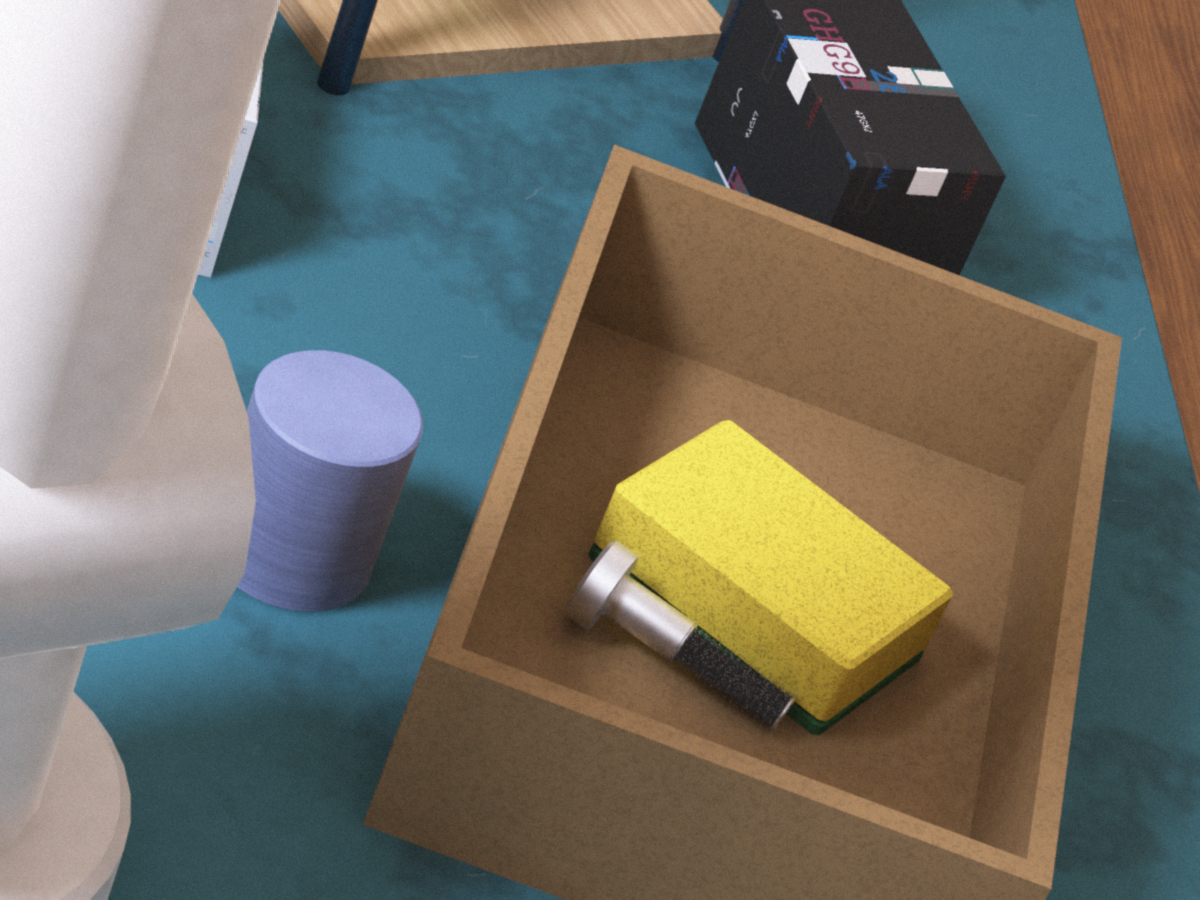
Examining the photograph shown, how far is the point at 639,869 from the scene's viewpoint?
3.550 ft

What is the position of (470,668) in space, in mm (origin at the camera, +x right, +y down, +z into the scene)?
(-39, 65, 1049)

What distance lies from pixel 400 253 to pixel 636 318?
0.093m

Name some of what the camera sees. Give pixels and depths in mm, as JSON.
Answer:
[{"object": "box", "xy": [850, 126], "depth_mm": 1346}, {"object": "sponge", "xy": [775, 572], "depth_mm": 1188}]

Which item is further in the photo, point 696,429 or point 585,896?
point 696,429

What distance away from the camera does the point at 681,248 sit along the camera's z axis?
1.296 metres

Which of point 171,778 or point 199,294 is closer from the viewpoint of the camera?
point 171,778

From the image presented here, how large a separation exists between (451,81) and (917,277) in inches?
9.46

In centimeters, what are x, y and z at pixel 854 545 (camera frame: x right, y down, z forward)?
(8.8, 3.3, 121.2)

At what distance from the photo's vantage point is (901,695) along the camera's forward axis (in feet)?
3.985

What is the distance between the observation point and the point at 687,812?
106.5 centimetres

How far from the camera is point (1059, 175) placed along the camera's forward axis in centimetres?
151.2

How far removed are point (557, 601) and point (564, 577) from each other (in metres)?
0.013

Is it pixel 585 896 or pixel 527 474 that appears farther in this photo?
pixel 527 474

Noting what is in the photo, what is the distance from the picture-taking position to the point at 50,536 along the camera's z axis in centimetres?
89.5

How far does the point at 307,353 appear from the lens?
3.776 ft

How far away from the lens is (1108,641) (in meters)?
1.278

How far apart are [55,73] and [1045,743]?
43.5 cm
